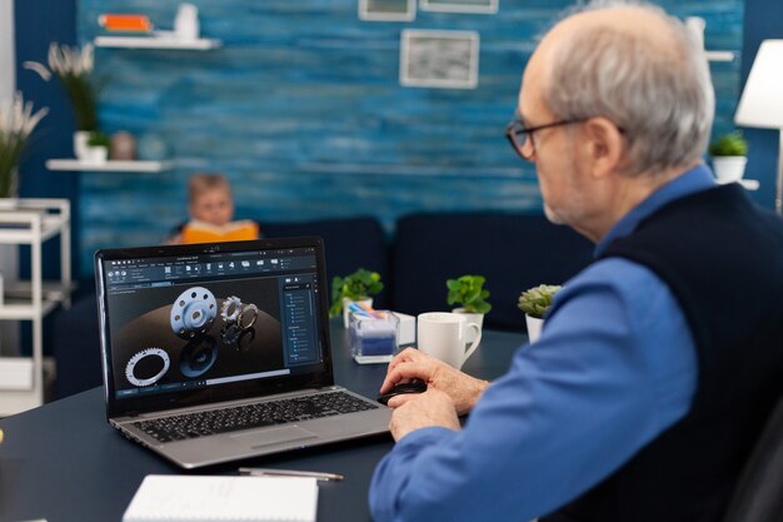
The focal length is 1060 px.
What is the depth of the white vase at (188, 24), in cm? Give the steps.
Endpoints: (186, 3), (186, 41)
True span ≈ 15.8 cm
Span in the image = 41 - 3 = 38 px
Depth = focal length * true span / span in the image = 1060 * 15.8 / 38 = 440.7 cm
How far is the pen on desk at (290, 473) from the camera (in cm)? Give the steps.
Endpoints: (238, 470), (344, 478)
True span ≈ 15.1 cm
Span in the image = sqrt((344 - 238)^2 + (478 - 470)^2) = 106 px
Depth = focal length * true span / span in the image = 1060 * 15.1 / 106 = 151.0 cm
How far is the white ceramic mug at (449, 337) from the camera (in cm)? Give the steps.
Endpoints: (416, 339), (481, 339)
True span ≈ 12.9 cm
Span in the image = 481 - 416 = 65 px
Depth = focal length * true span / span in the image = 1060 * 12.9 / 65 = 210.4 cm
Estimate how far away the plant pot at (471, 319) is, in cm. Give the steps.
Endpoints: (469, 311), (469, 343)
True span ≈ 7.0 cm
Span in the image = 343 - 311 = 32 px
Depth = focal length * true span / span in the image = 1060 * 7.0 / 32 = 231.9 cm
